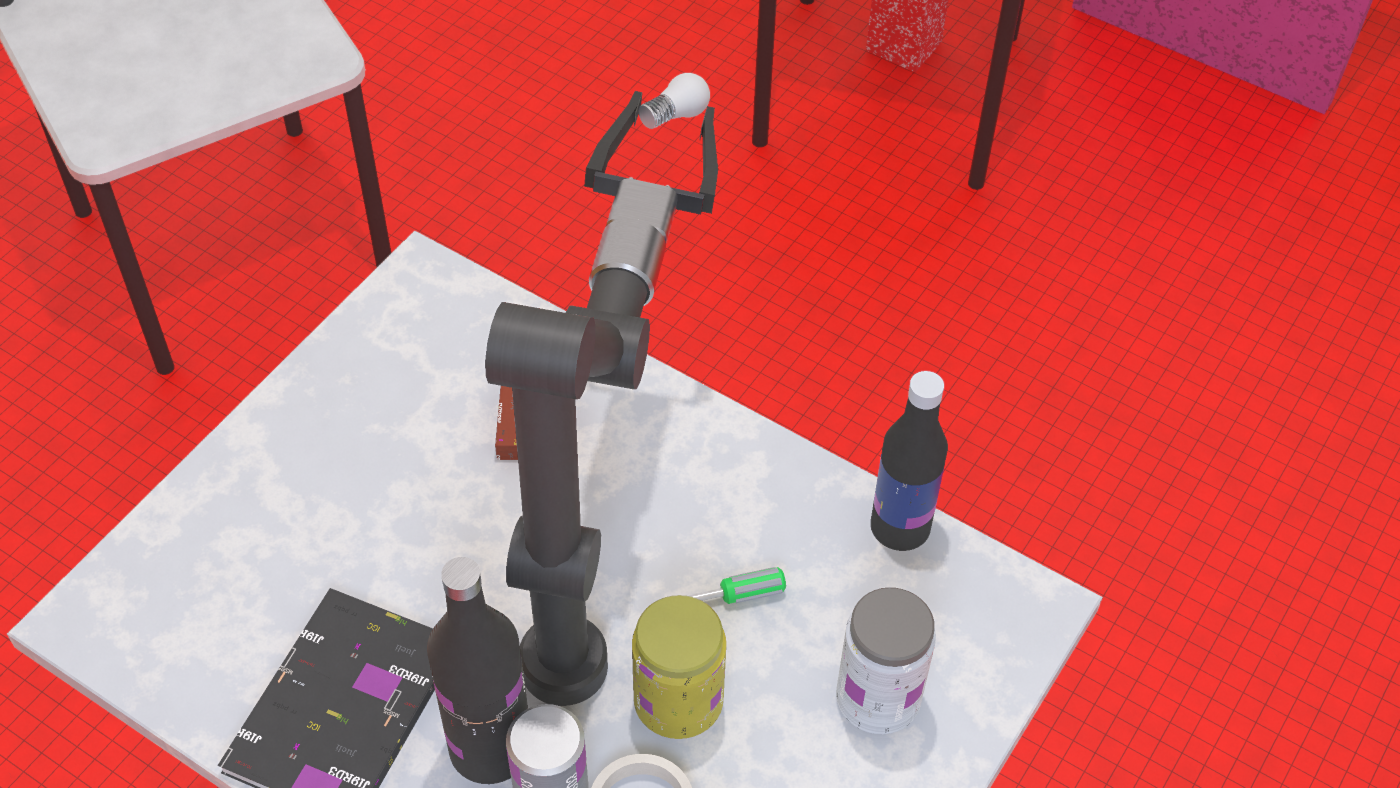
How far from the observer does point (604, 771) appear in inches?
64.25

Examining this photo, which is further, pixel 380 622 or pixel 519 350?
pixel 380 622

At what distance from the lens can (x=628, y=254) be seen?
1.599 meters

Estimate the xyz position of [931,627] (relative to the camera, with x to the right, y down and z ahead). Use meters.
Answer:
(0.200, 0.202, 1.590)

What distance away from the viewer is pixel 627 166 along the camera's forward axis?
316.3cm

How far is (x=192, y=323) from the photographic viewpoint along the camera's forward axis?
294.3 cm

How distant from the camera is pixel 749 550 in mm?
1800

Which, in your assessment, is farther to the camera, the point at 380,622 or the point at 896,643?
the point at 380,622

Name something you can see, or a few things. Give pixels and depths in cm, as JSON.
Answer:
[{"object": "jar", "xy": [885, 660], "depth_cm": 157.4}, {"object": "bottle", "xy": [911, 468], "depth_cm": 169.0}]

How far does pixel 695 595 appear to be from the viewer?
5.737 feet

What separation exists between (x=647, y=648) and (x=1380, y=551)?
1.543 m

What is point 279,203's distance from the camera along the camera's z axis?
10.171 feet

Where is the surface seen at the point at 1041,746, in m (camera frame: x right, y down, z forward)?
(0.468, 0.483, 2.523)

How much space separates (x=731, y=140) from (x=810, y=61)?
9.72 inches

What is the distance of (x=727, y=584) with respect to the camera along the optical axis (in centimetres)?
174.7

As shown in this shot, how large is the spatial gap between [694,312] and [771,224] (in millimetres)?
231

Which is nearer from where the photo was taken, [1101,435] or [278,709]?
[278,709]

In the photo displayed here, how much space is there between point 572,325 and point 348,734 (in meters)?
0.533
